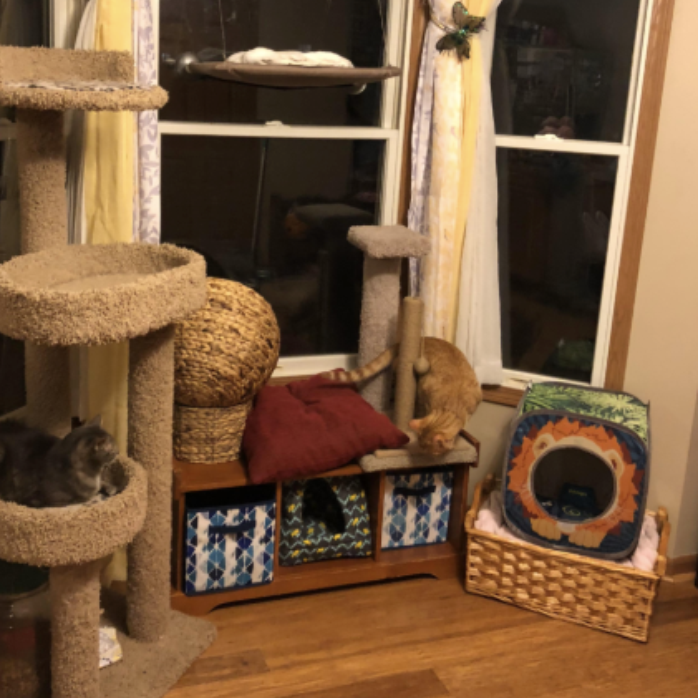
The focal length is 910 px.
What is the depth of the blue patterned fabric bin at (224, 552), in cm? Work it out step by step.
Edges: (229, 506), (229, 589)
Physical span ≈ 22.3 cm
Span in pixels = 589 − 506 = 83 px
Distance = focal length × physical span ÷ span in pixels = 910 × 22.3 ÷ 83 = 244.5 cm
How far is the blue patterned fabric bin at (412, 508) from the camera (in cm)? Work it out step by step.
Edges: (419, 470), (419, 545)
Physical span ≈ 21.8 cm
Span in pixels = 545 − 470 = 75 px
Distance = focal length × physical span ÷ span in pixels = 910 × 21.8 ÷ 75 = 264.5 cm
